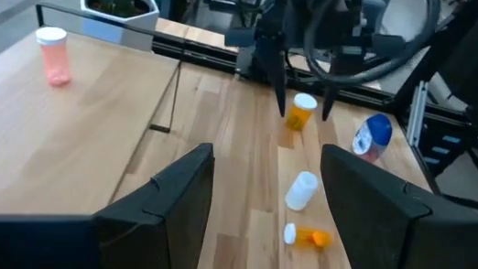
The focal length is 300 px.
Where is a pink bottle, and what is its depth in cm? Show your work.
Position in the image: (52, 36)
Edges: (50, 27), (56, 86)
Apparent span = sqrt((56 - 50)^2 + (86 - 27)^2) = 59 px
Real span ≈ 6.5 cm
Distance = focal length * real span / apparent span = 300 * 6.5 / 59 = 33.1 cm
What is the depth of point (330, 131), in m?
0.642
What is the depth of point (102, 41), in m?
0.422
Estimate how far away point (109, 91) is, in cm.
34.9
